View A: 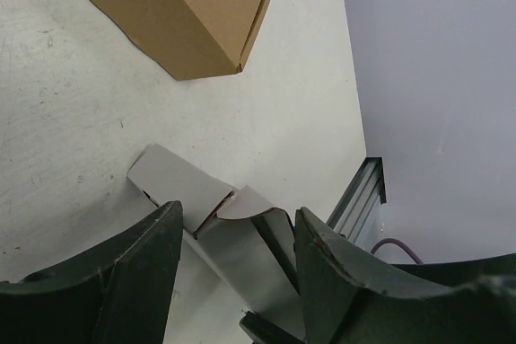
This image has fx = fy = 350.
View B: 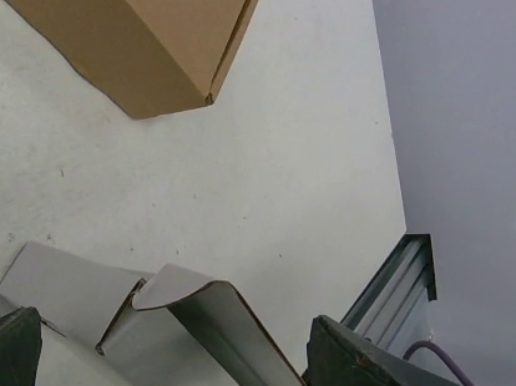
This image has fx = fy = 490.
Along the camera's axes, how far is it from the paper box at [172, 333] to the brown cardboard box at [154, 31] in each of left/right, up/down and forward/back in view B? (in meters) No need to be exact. left by 0.01 m / up by 0.11 m / forward by 0.03 m
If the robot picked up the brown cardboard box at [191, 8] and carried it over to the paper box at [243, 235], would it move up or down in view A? down
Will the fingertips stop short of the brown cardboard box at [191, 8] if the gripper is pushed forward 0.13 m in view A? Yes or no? no
